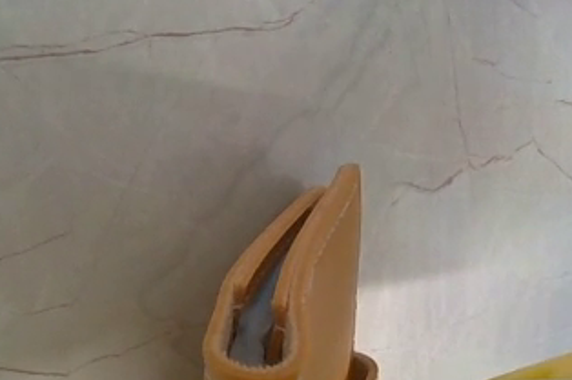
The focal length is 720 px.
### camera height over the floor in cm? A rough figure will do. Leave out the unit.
9

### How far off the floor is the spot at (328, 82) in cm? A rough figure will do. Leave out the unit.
0

